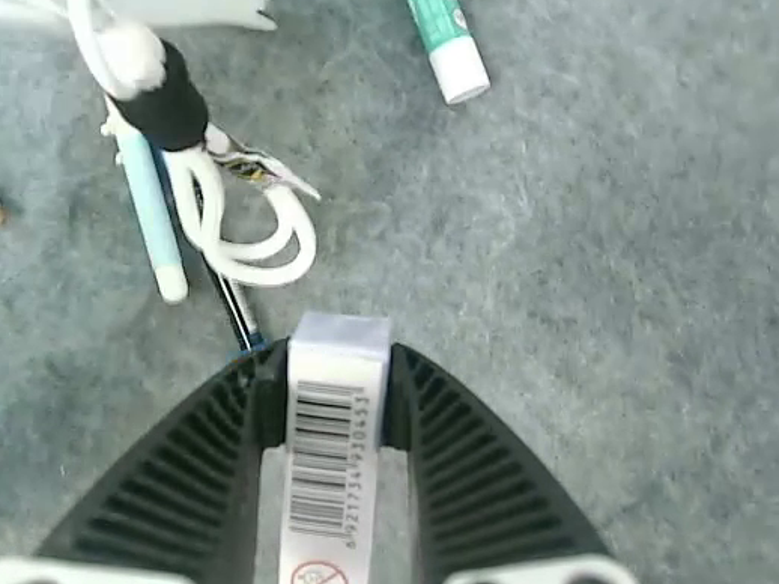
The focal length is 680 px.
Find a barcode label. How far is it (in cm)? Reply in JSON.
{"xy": [324, 465], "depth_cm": 12.2}
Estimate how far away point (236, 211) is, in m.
0.293
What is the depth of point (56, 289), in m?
0.288
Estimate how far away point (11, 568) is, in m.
0.074
